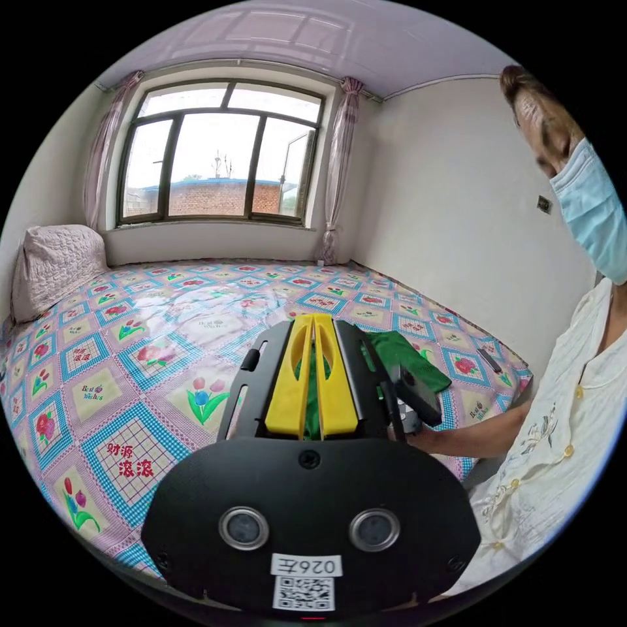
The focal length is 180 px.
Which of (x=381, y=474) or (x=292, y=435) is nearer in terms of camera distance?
(x=381, y=474)

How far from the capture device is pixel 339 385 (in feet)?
0.26

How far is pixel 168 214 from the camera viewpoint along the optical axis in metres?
1.44

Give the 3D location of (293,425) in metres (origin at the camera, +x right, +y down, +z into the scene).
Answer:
(-0.009, 0.041, 0.063)

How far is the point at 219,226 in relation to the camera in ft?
5.27

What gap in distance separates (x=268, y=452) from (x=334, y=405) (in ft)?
0.11

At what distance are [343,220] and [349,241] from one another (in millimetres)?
326

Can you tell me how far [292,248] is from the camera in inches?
84.50

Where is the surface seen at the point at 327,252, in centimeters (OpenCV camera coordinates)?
(13.2, -85.7, 227.0)

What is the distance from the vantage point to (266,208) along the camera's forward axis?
197.0 centimetres

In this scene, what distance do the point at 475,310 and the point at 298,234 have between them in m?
2.02

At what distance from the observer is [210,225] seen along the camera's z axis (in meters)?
1.55

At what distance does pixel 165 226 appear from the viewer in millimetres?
1319

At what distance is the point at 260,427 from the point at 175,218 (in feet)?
7.87

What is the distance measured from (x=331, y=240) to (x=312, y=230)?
0.879 ft

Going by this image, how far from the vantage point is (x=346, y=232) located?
2252 mm

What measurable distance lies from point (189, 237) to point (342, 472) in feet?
7.09

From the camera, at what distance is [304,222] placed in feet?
7.05

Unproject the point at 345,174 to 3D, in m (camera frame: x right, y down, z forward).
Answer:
(0.319, -1.648, 1.704)

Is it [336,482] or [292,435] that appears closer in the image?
[336,482]
